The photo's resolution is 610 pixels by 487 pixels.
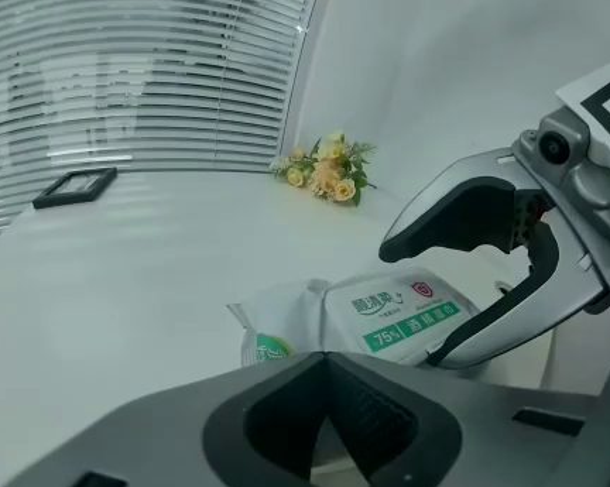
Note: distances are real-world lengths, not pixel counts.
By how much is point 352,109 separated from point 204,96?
402 mm

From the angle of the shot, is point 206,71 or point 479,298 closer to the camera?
point 479,298

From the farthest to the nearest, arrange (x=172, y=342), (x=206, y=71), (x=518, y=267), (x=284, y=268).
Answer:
1. (x=206, y=71)
2. (x=518, y=267)
3. (x=284, y=268)
4. (x=172, y=342)

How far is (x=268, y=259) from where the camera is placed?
0.242 metres

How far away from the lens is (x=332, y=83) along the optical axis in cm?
49.9

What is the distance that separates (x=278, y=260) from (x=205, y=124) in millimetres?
428

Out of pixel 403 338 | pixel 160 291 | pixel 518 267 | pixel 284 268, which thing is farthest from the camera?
pixel 518 267

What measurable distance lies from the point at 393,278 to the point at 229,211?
0.275 m

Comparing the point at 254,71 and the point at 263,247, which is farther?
the point at 254,71

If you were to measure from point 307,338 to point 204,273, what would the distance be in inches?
5.30

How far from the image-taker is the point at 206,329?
151 millimetres

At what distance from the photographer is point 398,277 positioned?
0.464ft

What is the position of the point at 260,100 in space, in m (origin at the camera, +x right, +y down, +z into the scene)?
(-0.118, -0.356, 0.479)

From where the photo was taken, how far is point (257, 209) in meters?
0.352

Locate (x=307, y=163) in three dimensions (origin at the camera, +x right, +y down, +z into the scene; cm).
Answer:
(0.3, -19.2, 49.0)

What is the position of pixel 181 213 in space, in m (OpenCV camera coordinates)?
(-0.184, -0.044, 0.299)

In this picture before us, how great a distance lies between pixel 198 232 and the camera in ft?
0.869

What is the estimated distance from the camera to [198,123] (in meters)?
0.450

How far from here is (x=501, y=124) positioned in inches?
12.35

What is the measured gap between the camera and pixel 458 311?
0.125m

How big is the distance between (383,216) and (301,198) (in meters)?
0.181

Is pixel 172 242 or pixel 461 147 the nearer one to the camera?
pixel 172 242

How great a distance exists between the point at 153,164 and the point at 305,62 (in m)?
0.447
